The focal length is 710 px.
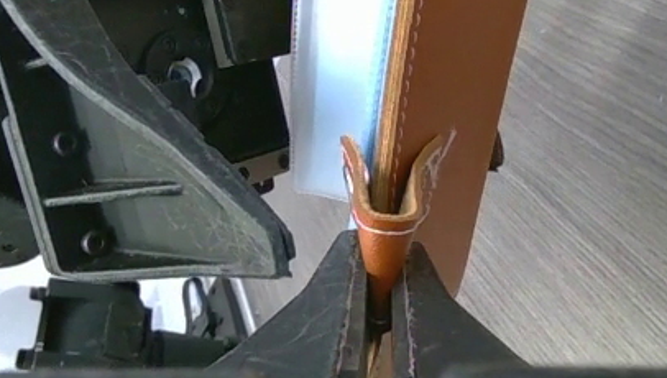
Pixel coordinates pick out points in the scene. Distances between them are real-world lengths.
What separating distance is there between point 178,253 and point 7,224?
0.162 metres

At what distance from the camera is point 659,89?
0.934 feet

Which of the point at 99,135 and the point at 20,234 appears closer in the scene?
the point at 99,135

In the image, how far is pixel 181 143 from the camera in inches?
7.17

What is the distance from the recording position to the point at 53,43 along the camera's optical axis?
19.2 cm

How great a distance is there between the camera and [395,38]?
0.118 meters

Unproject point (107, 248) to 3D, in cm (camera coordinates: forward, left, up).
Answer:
(21.5, 6.5, -1.7)

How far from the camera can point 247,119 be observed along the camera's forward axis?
0.274 m

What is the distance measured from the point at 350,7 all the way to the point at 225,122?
14.8cm

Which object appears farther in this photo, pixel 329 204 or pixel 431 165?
pixel 329 204

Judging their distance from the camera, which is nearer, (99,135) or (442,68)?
(442,68)

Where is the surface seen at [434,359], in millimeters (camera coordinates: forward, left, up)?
(83, -12, -20)

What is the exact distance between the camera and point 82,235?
212 mm

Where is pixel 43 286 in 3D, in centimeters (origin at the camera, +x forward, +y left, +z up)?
(49.0, 19.1, -6.5)

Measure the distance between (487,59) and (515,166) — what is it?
0.224 meters

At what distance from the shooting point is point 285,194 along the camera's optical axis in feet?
1.904

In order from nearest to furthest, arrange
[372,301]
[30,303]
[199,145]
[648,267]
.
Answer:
[372,301] < [199,145] < [648,267] < [30,303]

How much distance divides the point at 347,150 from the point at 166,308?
0.605 metres

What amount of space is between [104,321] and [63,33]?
1.069 feet

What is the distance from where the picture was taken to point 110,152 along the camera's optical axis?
20.3 centimetres

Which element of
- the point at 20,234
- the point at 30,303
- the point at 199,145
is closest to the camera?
the point at 199,145

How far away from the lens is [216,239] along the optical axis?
182mm
